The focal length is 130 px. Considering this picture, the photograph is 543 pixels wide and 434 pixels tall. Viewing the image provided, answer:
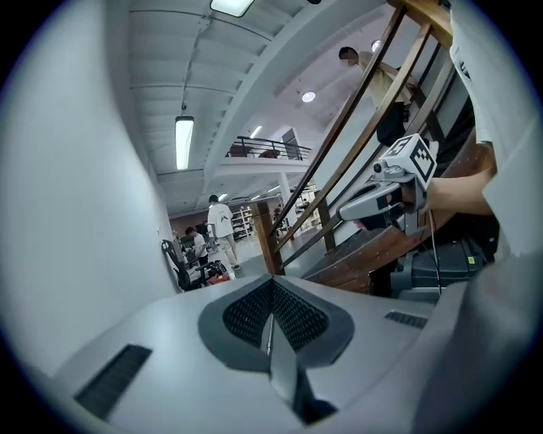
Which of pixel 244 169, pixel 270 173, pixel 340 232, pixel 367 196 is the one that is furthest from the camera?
pixel 270 173

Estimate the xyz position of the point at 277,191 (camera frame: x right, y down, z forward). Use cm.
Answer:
(22.5, -92.8, 527.1)

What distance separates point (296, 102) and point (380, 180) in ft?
14.991

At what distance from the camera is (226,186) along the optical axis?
15.778 feet

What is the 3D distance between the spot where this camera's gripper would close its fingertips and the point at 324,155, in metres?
0.922

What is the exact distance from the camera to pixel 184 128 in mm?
1054

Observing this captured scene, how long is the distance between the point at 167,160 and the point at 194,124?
115.4cm

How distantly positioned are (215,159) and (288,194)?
2776 millimetres

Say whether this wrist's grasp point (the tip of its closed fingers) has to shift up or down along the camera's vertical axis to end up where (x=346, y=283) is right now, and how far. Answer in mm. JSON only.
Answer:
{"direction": "down", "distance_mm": 553}

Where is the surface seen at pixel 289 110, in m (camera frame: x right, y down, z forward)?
(0.589, -3.377, 3.474)

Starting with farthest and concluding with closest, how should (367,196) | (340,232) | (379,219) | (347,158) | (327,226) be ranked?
(340,232) → (327,226) → (347,158) → (379,219) → (367,196)

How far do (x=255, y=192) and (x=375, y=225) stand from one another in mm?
5241

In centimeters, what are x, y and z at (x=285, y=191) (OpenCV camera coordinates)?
(49.3, -79.2, 448.6)

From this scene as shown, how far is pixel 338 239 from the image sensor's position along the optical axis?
2359 millimetres

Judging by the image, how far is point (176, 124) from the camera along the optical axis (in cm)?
94.8

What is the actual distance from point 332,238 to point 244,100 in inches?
105.48

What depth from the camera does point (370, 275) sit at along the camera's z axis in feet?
2.556

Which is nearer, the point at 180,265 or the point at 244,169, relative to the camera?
the point at 180,265

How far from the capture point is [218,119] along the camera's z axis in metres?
1.549

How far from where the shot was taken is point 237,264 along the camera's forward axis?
2953mm

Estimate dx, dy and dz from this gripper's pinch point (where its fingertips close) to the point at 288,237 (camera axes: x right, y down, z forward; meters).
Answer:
(0.158, 0.186, 1.163)

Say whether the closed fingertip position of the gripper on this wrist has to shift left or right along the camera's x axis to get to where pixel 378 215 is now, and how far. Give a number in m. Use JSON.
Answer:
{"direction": "right", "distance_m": 0.198}

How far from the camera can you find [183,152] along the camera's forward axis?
4.808 feet

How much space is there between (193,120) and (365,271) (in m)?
2.080

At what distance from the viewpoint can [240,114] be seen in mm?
1343

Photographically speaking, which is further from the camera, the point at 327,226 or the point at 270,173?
the point at 270,173
